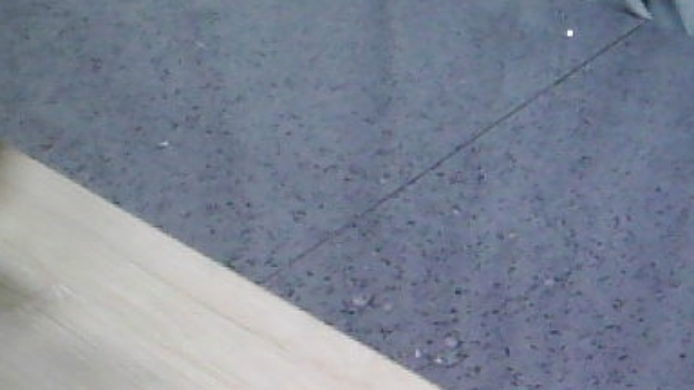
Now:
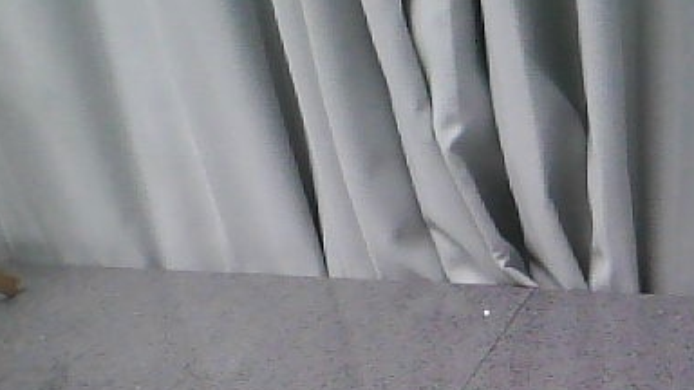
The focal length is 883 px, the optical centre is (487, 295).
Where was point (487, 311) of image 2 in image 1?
[571, 31]
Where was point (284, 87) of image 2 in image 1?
out of view
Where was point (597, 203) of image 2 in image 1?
out of view
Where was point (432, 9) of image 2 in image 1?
out of view
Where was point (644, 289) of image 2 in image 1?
out of view
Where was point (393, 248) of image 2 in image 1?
out of view
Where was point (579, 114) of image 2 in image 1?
out of view
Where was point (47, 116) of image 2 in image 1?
out of view
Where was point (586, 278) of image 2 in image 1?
out of view
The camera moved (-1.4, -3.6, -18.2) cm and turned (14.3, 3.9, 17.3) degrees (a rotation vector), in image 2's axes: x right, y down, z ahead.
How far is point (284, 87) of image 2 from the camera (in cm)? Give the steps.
In image 1: out of view, so can't triangulate
Estimated depth ≈ 76.0 cm
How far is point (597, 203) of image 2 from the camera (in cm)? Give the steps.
In image 1: out of view, so can't triangulate
Estimated depth ≈ 66.1 cm
